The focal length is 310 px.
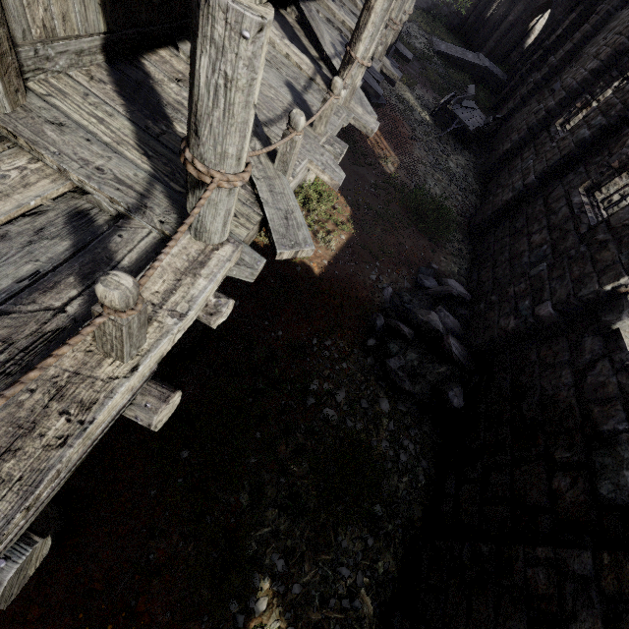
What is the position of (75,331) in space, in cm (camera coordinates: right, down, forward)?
(-165, 12, 217)

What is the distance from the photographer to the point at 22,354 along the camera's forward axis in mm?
1985

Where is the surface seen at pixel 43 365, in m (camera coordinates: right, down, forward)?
(-1.30, 0.24, 1.51)

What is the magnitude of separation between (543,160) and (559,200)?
6.87 ft

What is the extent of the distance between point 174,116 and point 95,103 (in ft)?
2.47

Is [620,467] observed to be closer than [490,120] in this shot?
Yes

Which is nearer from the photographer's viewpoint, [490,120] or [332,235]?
[332,235]

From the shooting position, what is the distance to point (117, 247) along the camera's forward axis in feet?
8.52

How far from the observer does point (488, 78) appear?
2070 cm

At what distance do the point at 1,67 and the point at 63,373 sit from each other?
239 centimetres

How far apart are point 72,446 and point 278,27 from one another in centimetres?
780

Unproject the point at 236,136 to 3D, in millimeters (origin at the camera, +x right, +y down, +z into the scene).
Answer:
(-531, -1213, 2139)

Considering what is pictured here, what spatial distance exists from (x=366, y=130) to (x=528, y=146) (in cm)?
890

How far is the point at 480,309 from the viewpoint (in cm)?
685

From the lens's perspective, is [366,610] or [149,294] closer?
[149,294]

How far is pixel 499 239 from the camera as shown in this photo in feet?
28.7

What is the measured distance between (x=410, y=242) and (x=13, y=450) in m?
8.47

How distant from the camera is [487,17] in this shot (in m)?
24.1

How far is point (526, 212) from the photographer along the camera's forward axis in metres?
8.39

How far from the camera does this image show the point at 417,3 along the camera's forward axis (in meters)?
23.8

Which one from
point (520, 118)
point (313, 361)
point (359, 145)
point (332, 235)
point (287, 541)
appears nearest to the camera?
point (287, 541)

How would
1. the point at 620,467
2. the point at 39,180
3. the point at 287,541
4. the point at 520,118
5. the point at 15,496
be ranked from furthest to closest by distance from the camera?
the point at 520,118
the point at 287,541
the point at 620,467
the point at 39,180
the point at 15,496

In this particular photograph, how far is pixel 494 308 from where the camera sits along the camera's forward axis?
642 cm
